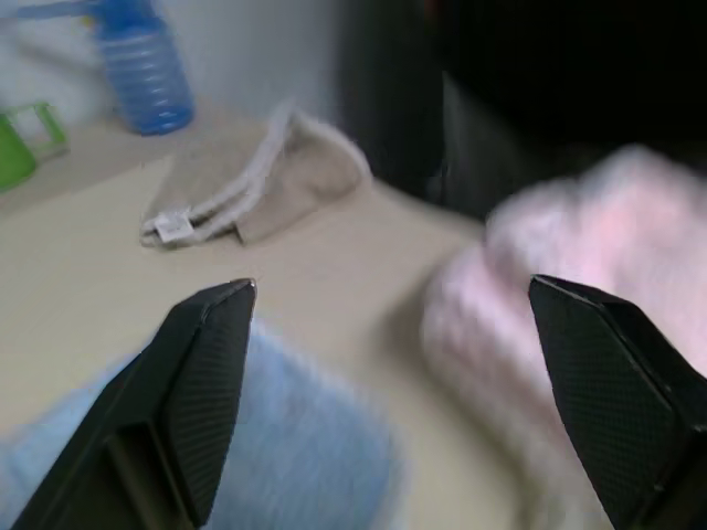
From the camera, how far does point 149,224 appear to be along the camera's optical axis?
33.8cm

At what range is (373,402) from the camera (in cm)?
21.6

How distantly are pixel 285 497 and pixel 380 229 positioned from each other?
8.18 inches

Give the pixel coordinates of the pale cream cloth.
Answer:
(641, 243)

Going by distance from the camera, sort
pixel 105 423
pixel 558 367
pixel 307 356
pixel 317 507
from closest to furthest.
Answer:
pixel 105 423, pixel 558 367, pixel 317 507, pixel 307 356

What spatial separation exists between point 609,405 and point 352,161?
36.6 cm

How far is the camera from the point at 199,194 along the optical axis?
0.34m

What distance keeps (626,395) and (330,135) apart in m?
0.34

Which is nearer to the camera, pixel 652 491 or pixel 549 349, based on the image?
pixel 652 491

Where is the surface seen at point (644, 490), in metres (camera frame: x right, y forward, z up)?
(0.043, 0.063, -0.033)

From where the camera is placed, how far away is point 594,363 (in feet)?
0.25

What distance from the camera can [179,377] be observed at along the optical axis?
0.06 meters

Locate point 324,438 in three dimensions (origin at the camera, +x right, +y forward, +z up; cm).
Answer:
(-1.1, 20.2, -8.1)

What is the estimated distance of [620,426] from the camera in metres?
0.07

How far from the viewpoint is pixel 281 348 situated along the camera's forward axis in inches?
9.89

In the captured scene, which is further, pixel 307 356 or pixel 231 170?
pixel 231 170

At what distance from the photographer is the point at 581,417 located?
80 mm

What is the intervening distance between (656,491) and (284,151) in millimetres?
335
